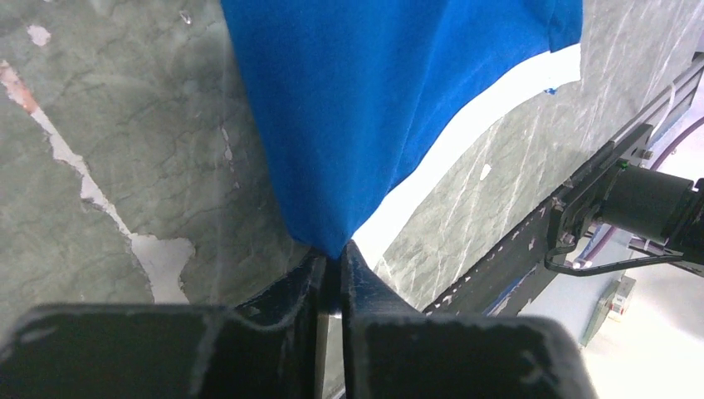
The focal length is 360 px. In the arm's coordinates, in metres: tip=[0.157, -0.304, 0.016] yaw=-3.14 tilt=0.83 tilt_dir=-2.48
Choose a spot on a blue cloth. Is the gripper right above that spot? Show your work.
Blue cloth: at (363, 70)
Where the gripper would land: (328, 239)
Error right in the picture ≈ 0.007 m
Error up in the picture ≈ 0.068 m
Picture right, in the arm's axes = (cos(yaw), sin(yaw)) = (cos(-3.14), sin(-3.14)) = (-1.000, -0.002)
Picture up, in the arm's axes = (-sin(yaw), cos(yaw)) = (0.002, -1.000)
Move = error right × picture right + error up × picture up = 0.007 × (-1.000, -0.002) + 0.068 × (0.002, -1.000) = (-0.007, -0.068) m
New position = tip + move = (0.157, -0.304) + (-0.007, -0.068) = (0.150, -0.372) m
Distance to move = √((-0.007)² + (-0.068)²) = 0.068 m
Lined up (within 0.02 m)? 0.068 ≥ 0.02, so no
